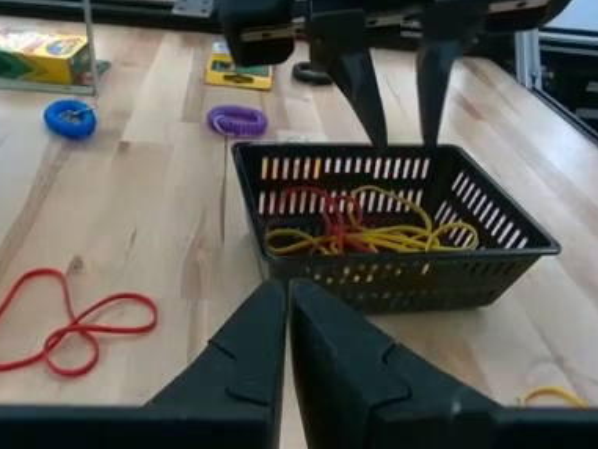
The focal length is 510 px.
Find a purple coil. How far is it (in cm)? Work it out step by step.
Pixel: (234, 120)
Endpoints: (207, 120), (266, 120)
Size in the image = 266 - 207 = 59 px
True size: about 5.4 cm
Depth = focal length * true size / size in the image = 510 * 5.4 / 59 = 46.7 cm
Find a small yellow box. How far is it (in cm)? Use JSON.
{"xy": [29, 55], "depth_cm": 49.7}
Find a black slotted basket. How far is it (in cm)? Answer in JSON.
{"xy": [388, 281], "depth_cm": 25.9}
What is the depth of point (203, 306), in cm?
27.7
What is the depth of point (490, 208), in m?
0.302
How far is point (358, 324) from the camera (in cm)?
8.2
